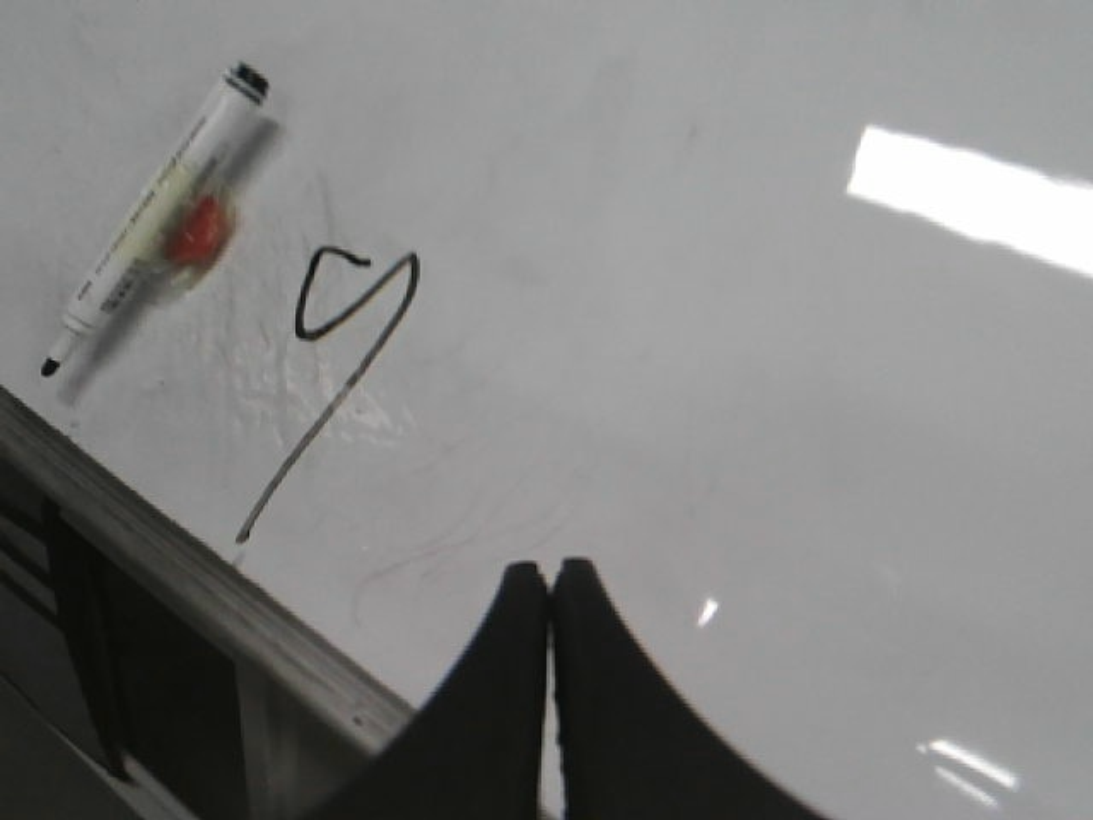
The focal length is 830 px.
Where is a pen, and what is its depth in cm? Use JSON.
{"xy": [226, 118], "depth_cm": 32.1}
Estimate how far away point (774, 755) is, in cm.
22.8
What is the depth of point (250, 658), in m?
0.276
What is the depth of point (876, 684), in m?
0.224
